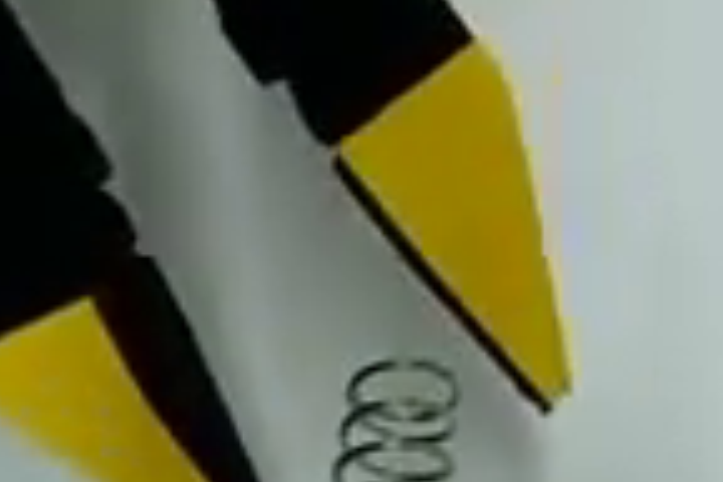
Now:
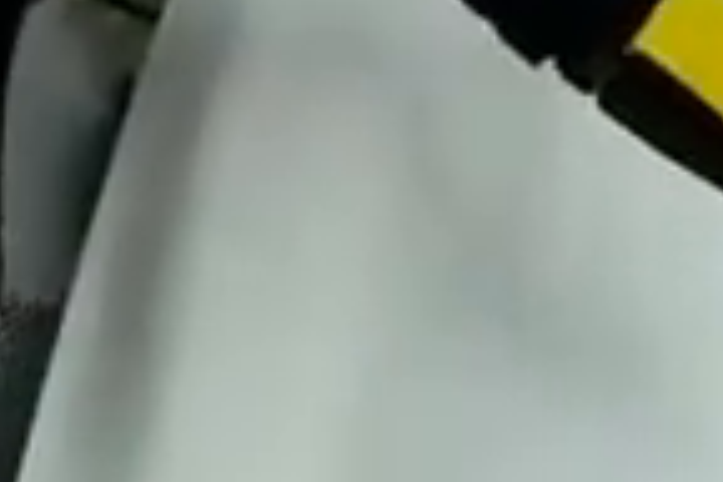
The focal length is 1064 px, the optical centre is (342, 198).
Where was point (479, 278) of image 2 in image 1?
hidden
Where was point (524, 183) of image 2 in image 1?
out of view
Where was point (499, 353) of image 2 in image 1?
hidden
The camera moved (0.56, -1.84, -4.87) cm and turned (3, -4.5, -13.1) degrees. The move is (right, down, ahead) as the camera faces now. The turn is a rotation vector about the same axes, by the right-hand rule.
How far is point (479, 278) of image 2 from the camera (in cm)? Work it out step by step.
Match in image 1: hidden, so can't triangulate
Depth ≈ 25.6 cm
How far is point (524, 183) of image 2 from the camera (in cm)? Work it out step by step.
Match in image 1: out of view, so can't triangulate
Depth ≈ 26.4 cm
